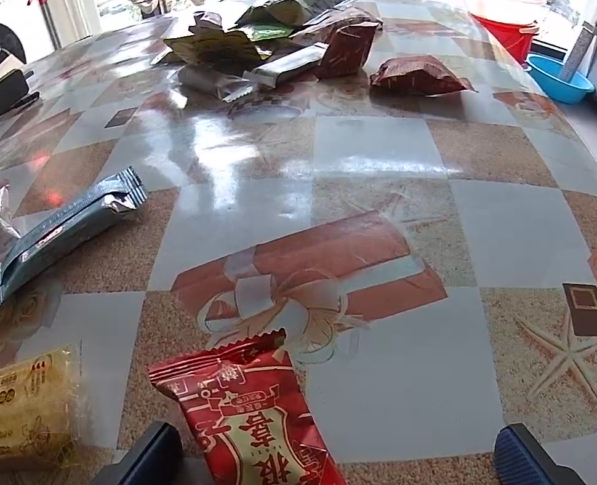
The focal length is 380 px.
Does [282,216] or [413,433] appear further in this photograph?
[282,216]

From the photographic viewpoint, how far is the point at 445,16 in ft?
1.282

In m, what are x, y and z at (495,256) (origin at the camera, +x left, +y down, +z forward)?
(-0.081, 0.003, 0.143)

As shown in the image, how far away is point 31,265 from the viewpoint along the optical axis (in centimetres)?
14.7

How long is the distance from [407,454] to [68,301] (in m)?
0.150

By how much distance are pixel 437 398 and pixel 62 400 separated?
12.7cm

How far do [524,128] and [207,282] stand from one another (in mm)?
213

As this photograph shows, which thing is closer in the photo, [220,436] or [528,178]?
[220,436]

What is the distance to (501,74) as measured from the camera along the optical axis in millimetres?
269

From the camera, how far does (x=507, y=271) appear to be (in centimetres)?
13.7

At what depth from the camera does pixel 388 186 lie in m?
0.173

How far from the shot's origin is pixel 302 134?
0.207 meters

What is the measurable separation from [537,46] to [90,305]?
7.467 feet

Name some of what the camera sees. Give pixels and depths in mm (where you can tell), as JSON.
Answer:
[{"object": "red packet", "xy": [266, 450], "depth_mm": 86}, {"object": "yellow cake", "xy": [13, 420]}]

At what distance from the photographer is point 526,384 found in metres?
0.106

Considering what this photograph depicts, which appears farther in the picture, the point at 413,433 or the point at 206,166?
the point at 206,166

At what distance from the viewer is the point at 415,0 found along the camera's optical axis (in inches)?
17.34

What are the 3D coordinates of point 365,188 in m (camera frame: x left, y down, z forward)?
(-0.030, -0.025, 0.173)
